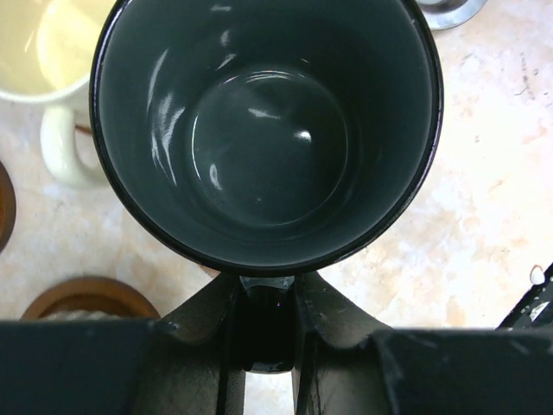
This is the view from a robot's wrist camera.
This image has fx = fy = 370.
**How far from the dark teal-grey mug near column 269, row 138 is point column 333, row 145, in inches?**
About 0.9 inches.

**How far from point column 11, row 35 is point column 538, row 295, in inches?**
About 14.8 inches.

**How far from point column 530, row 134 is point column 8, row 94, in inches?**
About 12.1 inches.

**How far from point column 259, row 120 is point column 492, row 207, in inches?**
About 7.9 inches.

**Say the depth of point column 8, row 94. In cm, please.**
About 16.2 centimetres.

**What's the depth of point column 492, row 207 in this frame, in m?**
About 0.259 metres.

